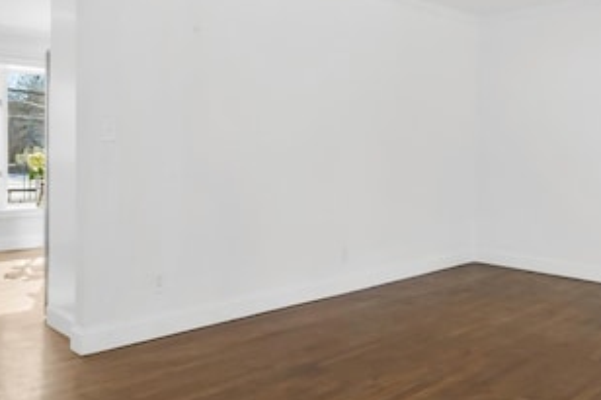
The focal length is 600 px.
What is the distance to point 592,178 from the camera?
17.9 ft

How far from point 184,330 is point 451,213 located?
317 centimetres

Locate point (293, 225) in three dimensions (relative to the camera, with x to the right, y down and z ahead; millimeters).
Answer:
(-39, 185, 4762)

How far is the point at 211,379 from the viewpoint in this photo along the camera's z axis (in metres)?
3.34

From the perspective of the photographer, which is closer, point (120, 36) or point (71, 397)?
point (71, 397)

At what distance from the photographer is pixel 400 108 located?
5.54 m

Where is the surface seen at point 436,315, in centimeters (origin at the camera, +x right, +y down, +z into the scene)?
(103, 85, 451)

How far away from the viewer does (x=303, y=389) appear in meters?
3.21

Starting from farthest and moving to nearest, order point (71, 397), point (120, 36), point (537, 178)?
point (537, 178), point (120, 36), point (71, 397)

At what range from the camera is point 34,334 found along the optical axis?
4181mm

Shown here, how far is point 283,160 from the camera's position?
15.3 feet

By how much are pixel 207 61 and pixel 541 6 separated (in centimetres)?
356

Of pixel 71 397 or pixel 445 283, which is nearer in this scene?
pixel 71 397

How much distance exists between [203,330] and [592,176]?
379 cm

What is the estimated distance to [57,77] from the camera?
3.91m

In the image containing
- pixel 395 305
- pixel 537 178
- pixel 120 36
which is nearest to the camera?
pixel 120 36

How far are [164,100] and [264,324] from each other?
66.1 inches

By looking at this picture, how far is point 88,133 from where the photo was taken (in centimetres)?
369

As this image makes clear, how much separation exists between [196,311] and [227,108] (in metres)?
1.41

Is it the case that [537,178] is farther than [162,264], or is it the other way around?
[537,178]

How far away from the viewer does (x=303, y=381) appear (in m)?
3.31

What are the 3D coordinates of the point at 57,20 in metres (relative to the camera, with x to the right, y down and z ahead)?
(-1.55, -1.16, 3.89)

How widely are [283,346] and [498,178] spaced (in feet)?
11.2
